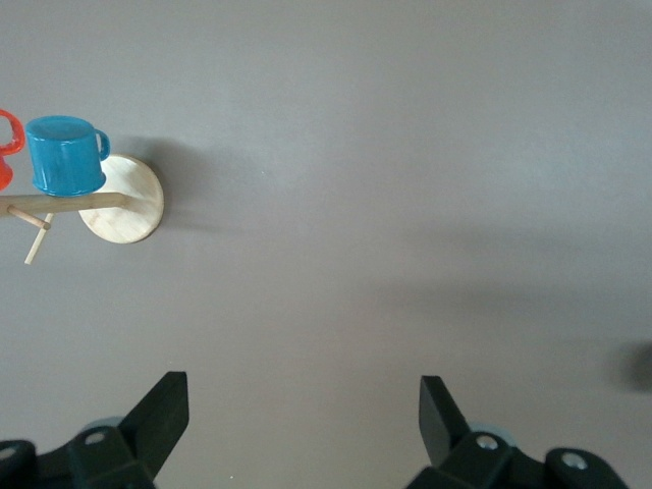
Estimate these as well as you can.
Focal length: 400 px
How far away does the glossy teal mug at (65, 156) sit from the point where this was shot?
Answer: 17.0 in
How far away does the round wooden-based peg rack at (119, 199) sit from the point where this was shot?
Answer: 22.4 in
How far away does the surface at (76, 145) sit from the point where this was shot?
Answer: 17.1 in
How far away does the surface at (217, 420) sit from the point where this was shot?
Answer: 25.2 in
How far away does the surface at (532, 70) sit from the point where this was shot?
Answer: 20.9 in
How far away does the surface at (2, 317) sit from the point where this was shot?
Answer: 24.9 in
